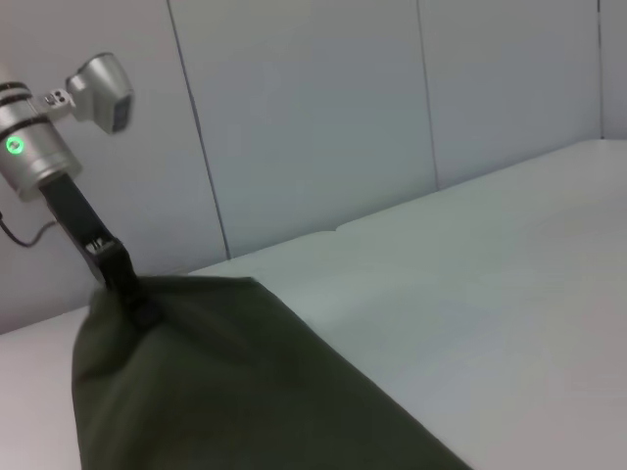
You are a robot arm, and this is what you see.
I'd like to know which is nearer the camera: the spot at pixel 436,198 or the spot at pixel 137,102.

The spot at pixel 137,102

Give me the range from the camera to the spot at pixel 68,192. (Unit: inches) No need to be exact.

18 inches

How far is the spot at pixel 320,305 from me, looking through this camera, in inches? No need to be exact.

25 inches

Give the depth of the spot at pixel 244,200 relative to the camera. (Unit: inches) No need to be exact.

35 inches

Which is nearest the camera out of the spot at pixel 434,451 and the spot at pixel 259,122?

The spot at pixel 434,451

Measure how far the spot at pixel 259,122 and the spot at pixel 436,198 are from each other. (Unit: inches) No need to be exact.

12 inches

